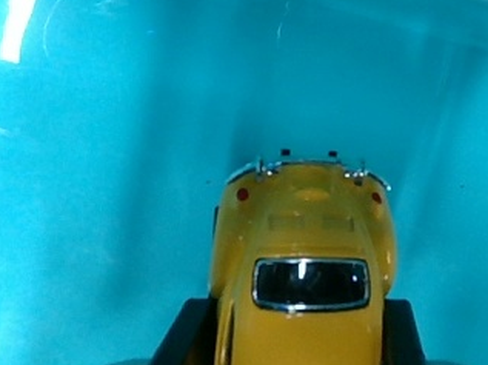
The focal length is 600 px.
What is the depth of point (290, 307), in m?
0.136
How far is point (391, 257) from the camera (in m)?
0.156
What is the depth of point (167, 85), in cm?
16.3
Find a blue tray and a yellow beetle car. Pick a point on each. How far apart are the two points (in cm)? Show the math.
Blue tray: at (80, 26), depth ~ 15.4 cm
Yellow beetle car: at (304, 265), depth ~ 13.7 cm
Difference in the image plane ~ 8.2 cm
Depth difference = 15.4 - 13.7 = 1.7 cm
Straight-line distance = sqrt(difference in the image plane**2 + depth difference**2) = sqrt(8.2**2 + 1.7**2) = 8.4 cm
